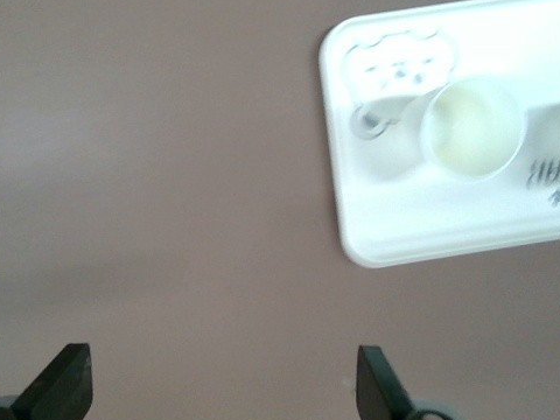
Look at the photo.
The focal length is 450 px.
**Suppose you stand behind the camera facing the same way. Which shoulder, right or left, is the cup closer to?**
Right

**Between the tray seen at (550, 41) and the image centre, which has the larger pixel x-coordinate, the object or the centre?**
The object

